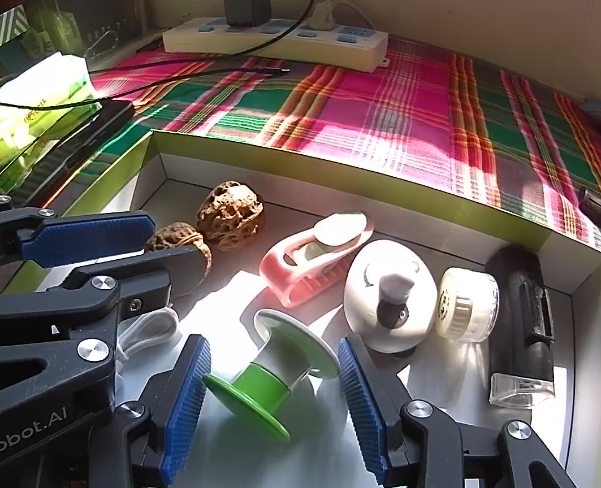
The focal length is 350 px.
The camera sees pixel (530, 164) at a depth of 21.4 centimeters.
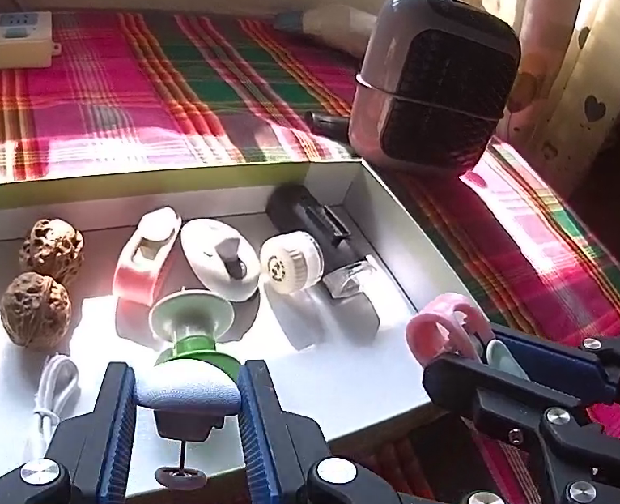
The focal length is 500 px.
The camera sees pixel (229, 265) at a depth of 21.9 centimeters.
